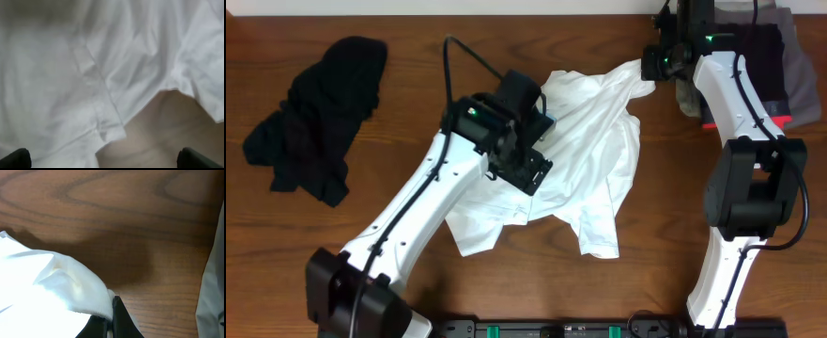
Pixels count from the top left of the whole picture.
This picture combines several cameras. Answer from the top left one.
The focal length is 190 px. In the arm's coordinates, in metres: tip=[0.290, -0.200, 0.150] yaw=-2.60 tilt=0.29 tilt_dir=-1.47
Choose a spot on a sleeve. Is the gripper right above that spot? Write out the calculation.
Sleeve: at (218, 74)
Going straight down, the gripper lands at: (89, 93)
Gap right in the image ≈ 0.185 m
Gap up in the image ≈ 0.026 m
Image right, in the arm's axes = (cos(yaw), sin(yaw)) = (cos(-2.60), sin(-2.60)) = (-0.857, -0.516)
Image up, in the arm's axes = (-sin(yaw), cos(yaw)) = (0.516, -0.857)
Move = gap right * image right + gap up * image up = 0.185 * (-0.857, -0.516) + 0.026 * (0.516, -0.857) = (-0.145, -0.118) m
Goal = tip + move = (0.290, -0.200) + (-0.145, -0.118) = (0.145, -0.318) m
Length of the move = sqrt((-0.145)^2 + (-0.118)^2) = 0.187 m
Lined up (within 0.02 m)? 0.187 >= 0.02, so no
